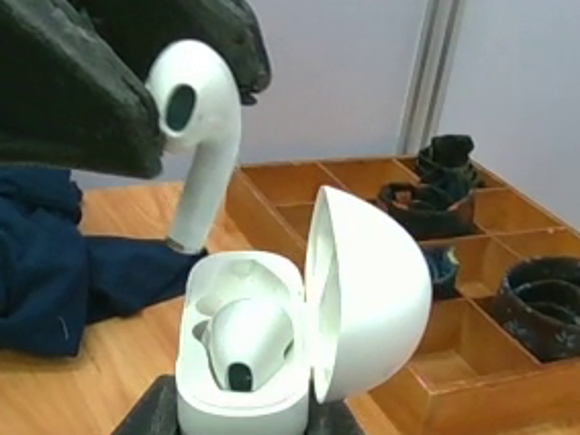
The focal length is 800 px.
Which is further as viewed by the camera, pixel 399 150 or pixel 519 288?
pixel 399 150

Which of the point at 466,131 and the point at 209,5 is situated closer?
the point at 209,5

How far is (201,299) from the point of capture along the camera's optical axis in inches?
5.30

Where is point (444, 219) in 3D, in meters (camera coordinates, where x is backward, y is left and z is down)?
(-0.653, -0.126, 0.002)

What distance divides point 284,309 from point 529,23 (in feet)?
2.475

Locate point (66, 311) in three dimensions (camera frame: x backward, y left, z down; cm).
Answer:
(-52.9, 15.0, 6.3)

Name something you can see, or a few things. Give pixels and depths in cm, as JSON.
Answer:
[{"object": "white earbud", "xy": [192, 115], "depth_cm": 11.1}]

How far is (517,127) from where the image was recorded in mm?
837

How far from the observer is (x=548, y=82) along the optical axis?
2.610ft

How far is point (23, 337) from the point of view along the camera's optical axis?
1.665 feet

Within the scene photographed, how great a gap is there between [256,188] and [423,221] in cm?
15.2

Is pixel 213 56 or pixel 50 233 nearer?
pixel 213 56

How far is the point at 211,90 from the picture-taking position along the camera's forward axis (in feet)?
0.366

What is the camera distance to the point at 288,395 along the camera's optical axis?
0.114m

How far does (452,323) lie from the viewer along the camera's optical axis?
57.8cm

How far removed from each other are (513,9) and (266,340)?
78.1 centimetres

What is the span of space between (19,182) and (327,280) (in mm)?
553

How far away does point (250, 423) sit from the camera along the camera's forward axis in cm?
11.1
